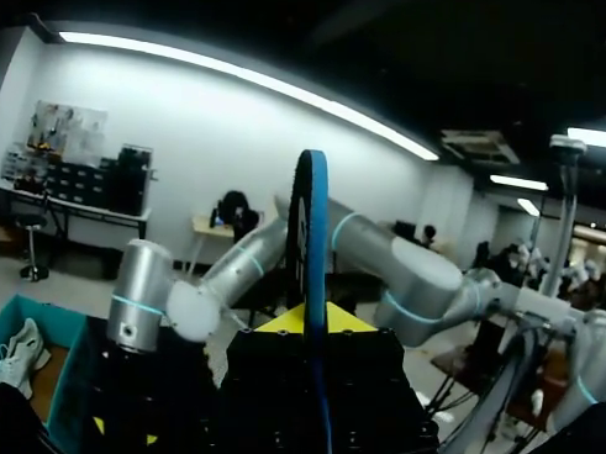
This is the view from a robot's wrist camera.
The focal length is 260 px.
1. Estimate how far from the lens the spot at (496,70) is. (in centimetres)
201.6 centimetres.
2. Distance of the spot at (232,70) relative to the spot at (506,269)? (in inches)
213.4 inches.
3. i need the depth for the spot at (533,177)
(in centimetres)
325.7 centimetres.
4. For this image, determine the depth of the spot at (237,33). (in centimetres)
233.6 centimetres.
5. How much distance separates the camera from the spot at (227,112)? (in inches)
112.1 inches.
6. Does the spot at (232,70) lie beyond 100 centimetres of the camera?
Yes.
